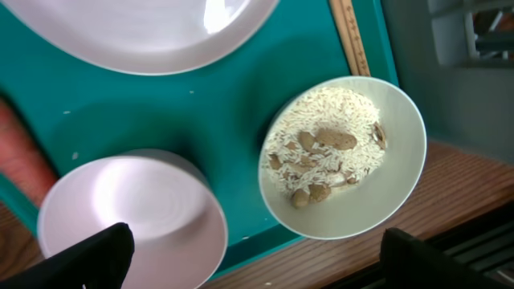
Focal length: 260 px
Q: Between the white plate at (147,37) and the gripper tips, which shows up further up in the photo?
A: the white plate at (147,37)
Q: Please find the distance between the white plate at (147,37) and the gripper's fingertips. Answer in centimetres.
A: 15.0
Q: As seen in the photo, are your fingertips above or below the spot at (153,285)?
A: above
